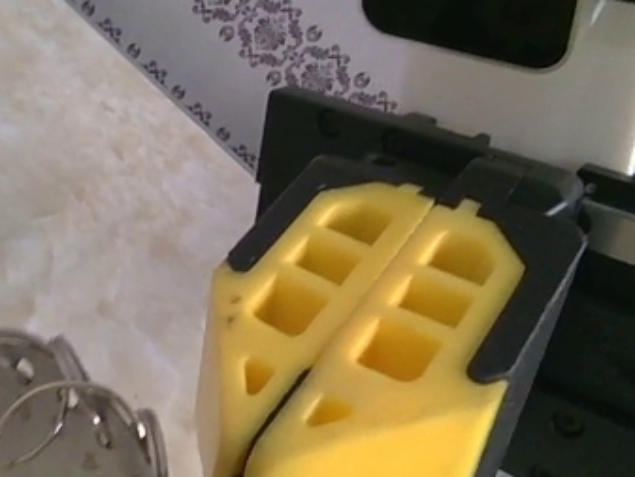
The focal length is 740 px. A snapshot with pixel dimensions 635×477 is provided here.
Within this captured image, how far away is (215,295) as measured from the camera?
123mm

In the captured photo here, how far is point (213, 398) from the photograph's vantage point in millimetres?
114

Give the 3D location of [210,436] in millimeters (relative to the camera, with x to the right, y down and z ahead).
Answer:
(-17, 31, 113)

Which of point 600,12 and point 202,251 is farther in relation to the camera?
point 202,251

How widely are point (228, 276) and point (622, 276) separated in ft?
0.272

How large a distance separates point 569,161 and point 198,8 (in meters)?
0.577

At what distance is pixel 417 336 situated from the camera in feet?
0.383

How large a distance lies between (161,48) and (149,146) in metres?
0.183

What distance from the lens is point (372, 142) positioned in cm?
16.4

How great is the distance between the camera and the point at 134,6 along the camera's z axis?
0.694 m

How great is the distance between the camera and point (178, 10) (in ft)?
2.255

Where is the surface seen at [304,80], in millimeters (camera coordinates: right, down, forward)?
(-14, -146, 693)

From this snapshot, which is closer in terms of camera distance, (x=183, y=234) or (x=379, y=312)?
(x=379, y=312)

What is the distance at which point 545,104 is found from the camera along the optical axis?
158 mm

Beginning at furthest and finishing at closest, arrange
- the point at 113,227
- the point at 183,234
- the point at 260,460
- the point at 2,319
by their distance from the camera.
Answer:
the point at 183,234, the point at 113,227, the point at 2,319, the point at 260,460

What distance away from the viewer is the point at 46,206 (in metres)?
0.441

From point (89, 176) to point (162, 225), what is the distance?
0.061 m

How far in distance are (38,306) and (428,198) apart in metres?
0.306

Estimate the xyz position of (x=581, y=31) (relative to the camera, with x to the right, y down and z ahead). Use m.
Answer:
(0.045, -0.036, 0.136)

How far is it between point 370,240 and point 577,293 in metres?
0.050

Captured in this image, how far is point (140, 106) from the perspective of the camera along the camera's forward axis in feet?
1.928

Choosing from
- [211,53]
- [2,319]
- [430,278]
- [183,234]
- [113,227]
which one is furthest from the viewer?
[211,53]

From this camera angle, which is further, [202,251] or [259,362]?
[202,251]
